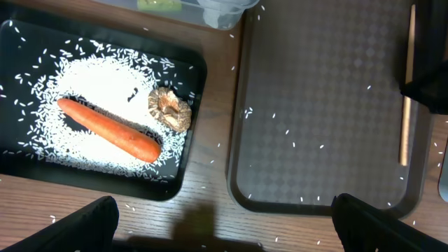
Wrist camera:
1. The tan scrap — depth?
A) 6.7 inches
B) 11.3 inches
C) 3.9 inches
B)
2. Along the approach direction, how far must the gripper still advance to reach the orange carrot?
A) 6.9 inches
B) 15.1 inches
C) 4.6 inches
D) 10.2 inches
A)
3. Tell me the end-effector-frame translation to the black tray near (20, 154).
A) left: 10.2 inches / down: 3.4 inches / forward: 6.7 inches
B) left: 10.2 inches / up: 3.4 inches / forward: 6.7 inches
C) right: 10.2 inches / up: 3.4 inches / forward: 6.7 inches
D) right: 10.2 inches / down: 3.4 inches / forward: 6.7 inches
A)
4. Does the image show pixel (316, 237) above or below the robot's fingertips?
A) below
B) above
A)
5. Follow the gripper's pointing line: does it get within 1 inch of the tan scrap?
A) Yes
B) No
B)
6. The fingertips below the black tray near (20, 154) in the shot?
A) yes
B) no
A)
